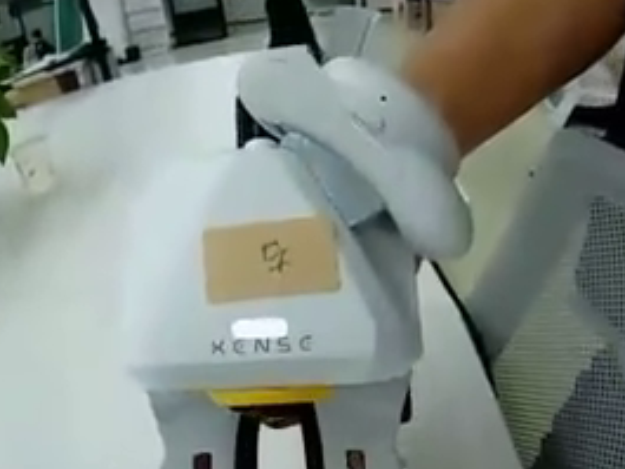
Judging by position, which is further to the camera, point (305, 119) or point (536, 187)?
point (536, 187)

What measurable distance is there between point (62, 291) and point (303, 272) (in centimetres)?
43.1

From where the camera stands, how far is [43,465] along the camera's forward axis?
26.3 cm

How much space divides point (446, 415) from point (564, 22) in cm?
23.1

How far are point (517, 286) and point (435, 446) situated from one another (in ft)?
0.45

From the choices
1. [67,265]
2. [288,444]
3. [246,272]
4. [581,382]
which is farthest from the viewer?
[67,265]

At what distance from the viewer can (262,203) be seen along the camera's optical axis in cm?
9.7

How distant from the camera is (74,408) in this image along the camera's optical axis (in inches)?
12.08

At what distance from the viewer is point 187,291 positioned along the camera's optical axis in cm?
9.0

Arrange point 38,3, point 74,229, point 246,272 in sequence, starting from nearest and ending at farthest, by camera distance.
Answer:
point 246,272, point 74,229, point 38,3

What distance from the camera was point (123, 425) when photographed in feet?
0.96

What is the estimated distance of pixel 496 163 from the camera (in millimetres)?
2471

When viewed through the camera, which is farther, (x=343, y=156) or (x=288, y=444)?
(x=288, y=444)

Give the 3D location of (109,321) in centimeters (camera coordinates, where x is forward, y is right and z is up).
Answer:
(39.3, -17.1, -6.9)

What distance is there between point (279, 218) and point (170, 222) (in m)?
0.02

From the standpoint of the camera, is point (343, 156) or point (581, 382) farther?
point (581, 382)

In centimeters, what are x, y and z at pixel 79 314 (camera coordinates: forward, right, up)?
(40.7, -20.8, -6.5)

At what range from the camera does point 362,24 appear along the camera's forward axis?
1.01m

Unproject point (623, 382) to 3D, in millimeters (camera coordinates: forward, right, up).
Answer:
(253, 193, -77)

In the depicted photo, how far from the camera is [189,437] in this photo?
0.15 meters

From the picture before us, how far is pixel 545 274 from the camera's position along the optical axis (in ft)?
1.05

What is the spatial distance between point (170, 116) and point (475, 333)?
0.81 metres

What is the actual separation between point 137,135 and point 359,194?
0.88 m
